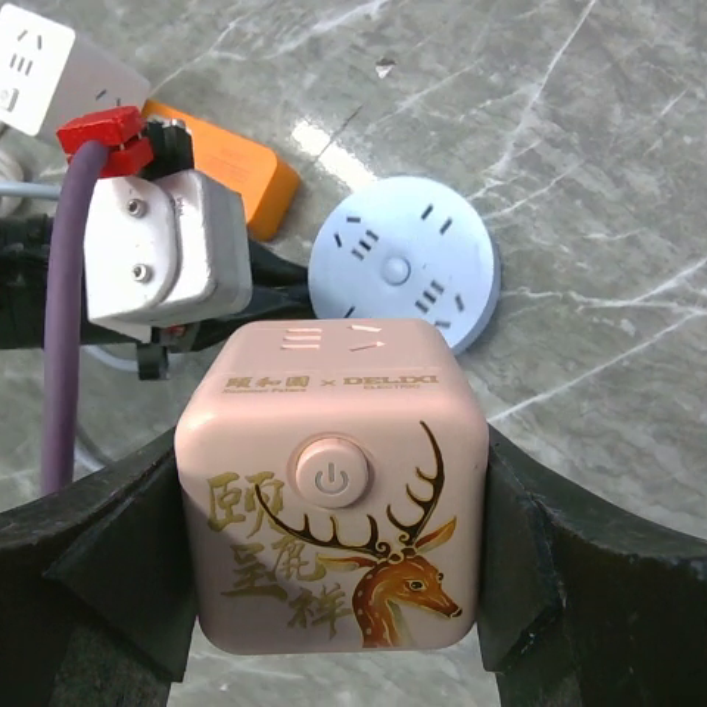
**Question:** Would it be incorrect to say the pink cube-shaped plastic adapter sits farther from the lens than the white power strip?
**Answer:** yes

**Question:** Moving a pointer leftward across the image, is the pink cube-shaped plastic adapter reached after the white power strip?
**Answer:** no

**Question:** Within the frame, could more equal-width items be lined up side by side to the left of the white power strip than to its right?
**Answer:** no

